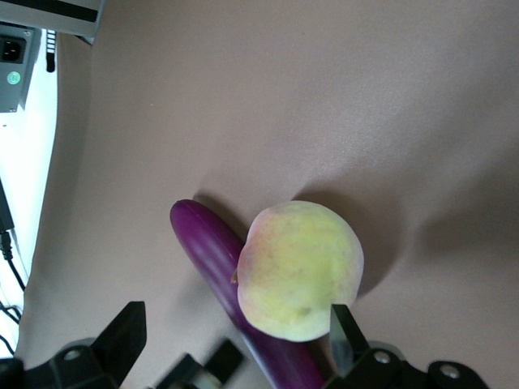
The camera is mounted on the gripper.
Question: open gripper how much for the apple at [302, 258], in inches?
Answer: about 2.6 inches

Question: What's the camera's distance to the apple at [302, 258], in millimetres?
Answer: about 157 millimetres

